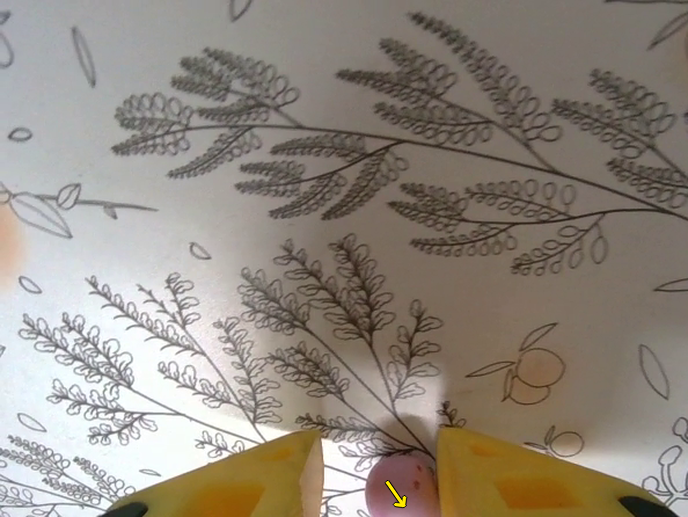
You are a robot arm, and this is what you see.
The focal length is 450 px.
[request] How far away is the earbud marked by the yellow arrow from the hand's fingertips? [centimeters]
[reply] 1.2 centimetres
